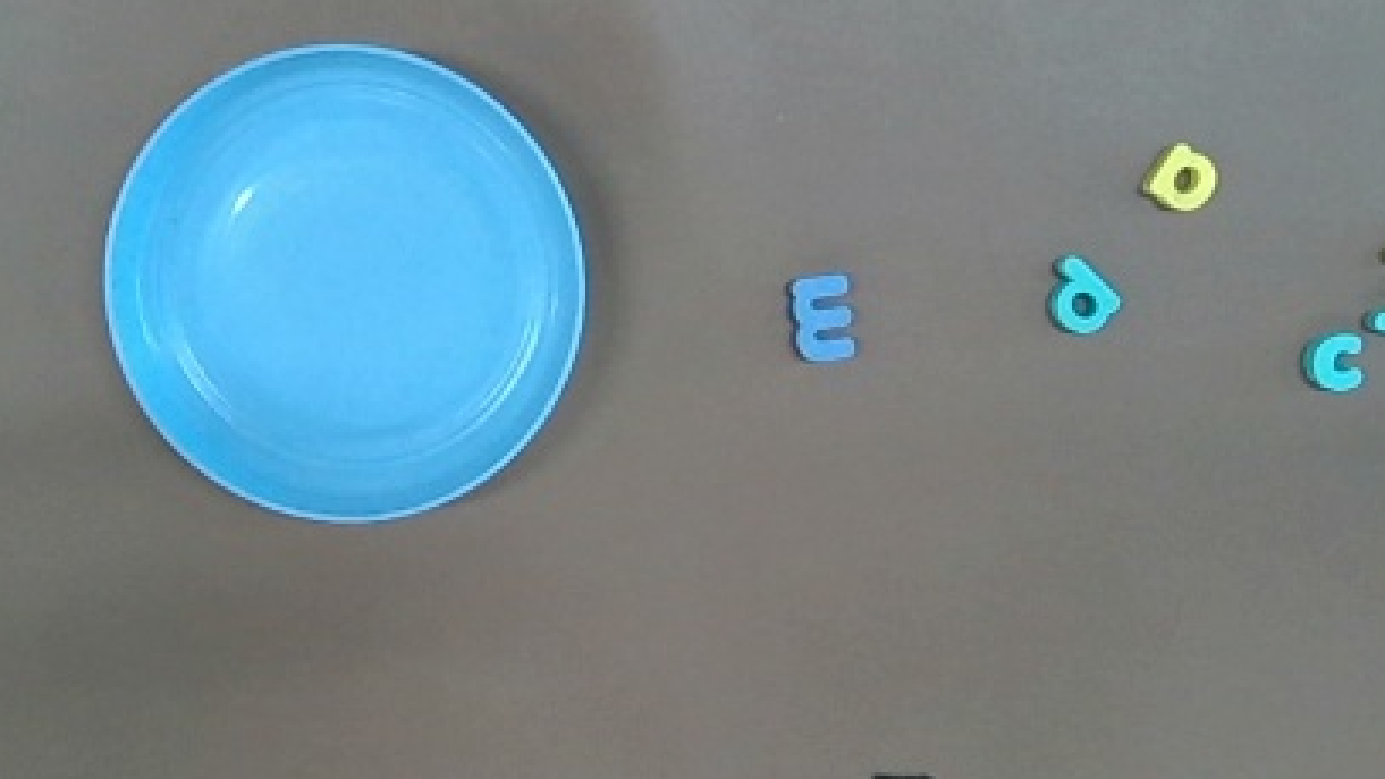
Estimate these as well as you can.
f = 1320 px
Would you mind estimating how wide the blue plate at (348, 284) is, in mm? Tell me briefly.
roughly 198 mm
